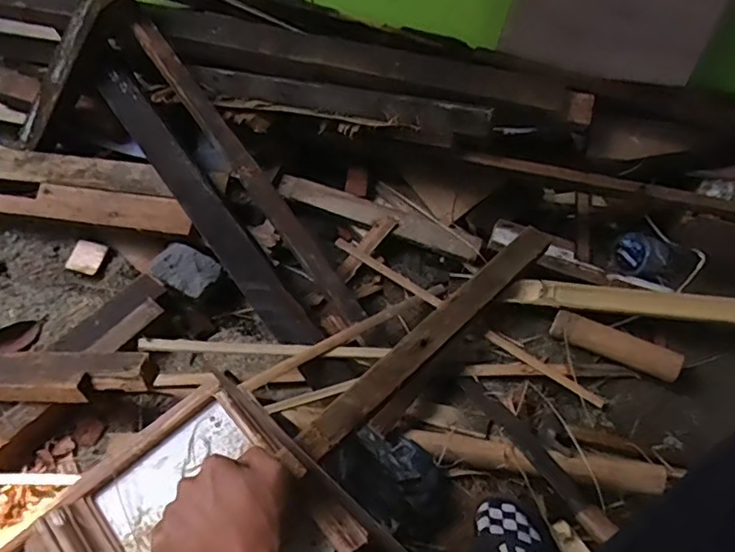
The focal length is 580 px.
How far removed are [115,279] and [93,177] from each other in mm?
181

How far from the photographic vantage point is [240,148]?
3.008 feet

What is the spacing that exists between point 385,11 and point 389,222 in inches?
19.13

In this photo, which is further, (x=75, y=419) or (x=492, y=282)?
(x=75, y=419)

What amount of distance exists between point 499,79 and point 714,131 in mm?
360

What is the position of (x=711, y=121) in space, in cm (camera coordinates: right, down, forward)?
(55.5, -24.8, 93.2)

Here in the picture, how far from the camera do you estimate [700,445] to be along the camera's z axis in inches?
32.81

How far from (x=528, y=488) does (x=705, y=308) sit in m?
0.410

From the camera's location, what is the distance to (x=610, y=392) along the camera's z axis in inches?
34.60

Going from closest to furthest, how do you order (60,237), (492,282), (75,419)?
(492,282)
(75,419)
(60,237)

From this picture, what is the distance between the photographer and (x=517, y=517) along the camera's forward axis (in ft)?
2.457

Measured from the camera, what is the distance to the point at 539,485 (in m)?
0.780

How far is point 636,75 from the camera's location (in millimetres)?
1096

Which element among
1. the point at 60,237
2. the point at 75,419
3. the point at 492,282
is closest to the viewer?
the point at 492,282

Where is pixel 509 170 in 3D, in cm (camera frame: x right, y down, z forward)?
(22.3, -16.6, 91.2)

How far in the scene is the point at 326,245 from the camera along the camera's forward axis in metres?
1.042

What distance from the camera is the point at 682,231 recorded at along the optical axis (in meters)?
0.941

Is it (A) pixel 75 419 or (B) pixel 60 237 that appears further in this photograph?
(B) pixel 60 237

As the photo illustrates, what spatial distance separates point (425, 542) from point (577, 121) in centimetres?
68.2

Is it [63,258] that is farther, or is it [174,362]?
[63,258]

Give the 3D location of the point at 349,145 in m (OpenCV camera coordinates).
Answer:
(-0.032, -0.227, 1.008)

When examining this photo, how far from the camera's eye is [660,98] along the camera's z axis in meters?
0.928

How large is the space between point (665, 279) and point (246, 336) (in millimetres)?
699
